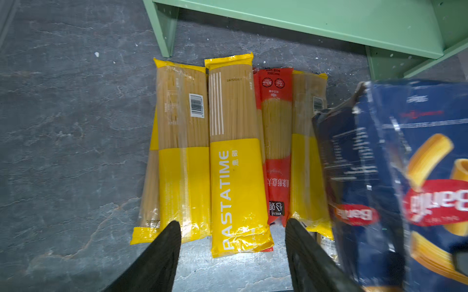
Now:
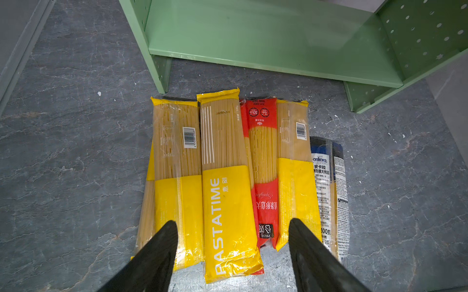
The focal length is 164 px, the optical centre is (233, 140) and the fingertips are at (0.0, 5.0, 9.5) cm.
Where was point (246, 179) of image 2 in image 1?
[258, 153]
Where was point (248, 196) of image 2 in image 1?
[259, 172]
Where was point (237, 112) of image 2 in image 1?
[249, 80]
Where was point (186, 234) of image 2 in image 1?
[192, 207]
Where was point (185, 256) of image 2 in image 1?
[191, 230]
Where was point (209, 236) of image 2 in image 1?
[216, 210]
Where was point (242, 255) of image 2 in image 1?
[252, 232]
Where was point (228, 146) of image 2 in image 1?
[239, 117]
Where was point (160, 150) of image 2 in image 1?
[164, 117]
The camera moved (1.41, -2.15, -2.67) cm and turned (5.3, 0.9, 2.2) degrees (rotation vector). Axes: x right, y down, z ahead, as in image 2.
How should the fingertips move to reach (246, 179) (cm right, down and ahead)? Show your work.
Match in image 1: (258, 153)
Lens distortion: small, but non-square pixels can throw off triangulation
Depth by eye ≈ 28.1 cm
Right of the camera ≈ 2.2 cm
Down from the camera ≈ 6.3 cm
Offset = (right, down, depth) − fingertips = (2.2, 6.3, 28.1) − (0.0, 5.0, 9.5) = (2.2, 1.3, 18.6) cm
Would the fingertips close on that exact spot? no
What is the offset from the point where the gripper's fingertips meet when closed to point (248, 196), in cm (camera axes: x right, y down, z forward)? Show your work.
Match in image 1: (259, 172)
Lens distortion: small, but non-square pixels can throw off triangulation
Depth by eye ≈ 27.2 cm
Right of the camera ≈ 2.4 cm
Down from the camera ≈ 8.8 cm
Offset = (right, down, depth) − fingertips = (2.4, 8.8, 27.2) − (0.0, 5.0, 9.5) = (2.4, 3.8, 17.7) cm
Would the fingertips close on that exact spot? no
